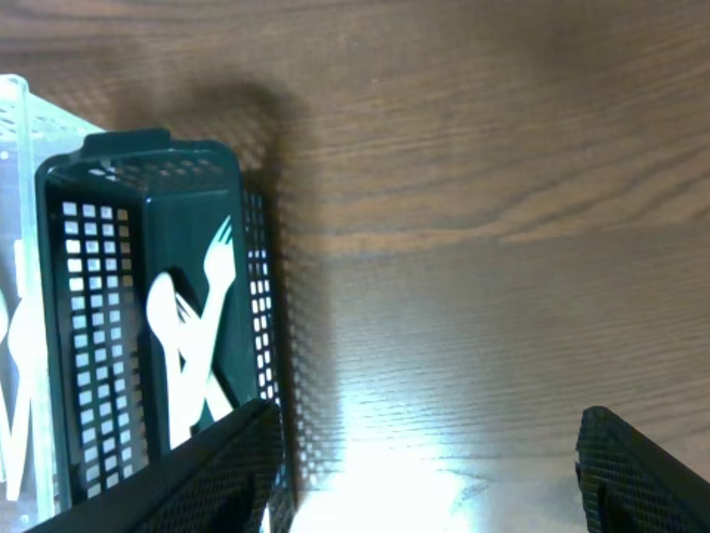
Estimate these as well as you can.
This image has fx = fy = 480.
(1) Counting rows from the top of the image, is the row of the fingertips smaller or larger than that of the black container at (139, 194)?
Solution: The row number is larger for the fingertips.
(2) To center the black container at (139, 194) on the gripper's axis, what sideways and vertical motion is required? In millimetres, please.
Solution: Move the gripper 217mm left and 30mm down.
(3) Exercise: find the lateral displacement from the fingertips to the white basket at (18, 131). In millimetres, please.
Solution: 250mm left, more or less.
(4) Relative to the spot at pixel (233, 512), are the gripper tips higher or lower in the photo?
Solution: The gripper tips are higher in the photo.
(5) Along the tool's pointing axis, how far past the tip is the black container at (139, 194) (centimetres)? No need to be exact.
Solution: About 27cm.
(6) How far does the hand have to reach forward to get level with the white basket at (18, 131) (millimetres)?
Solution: Still 223mm.
